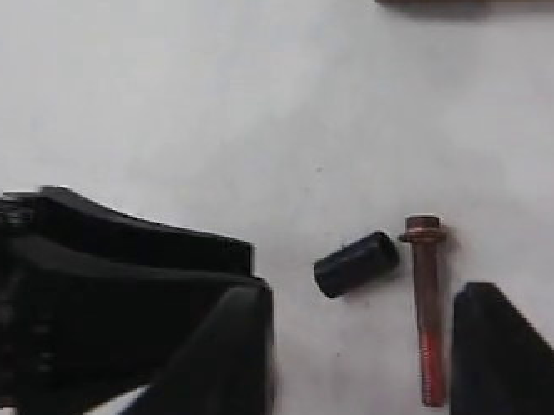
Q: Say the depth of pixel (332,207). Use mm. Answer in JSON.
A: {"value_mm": 379}
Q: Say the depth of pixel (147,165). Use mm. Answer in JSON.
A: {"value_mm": 456}
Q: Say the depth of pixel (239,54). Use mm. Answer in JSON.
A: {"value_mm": 434}
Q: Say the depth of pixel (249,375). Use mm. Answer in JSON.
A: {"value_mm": 104}
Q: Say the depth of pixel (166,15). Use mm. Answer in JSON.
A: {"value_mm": 474}
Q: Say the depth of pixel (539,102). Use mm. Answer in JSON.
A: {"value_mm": 329}
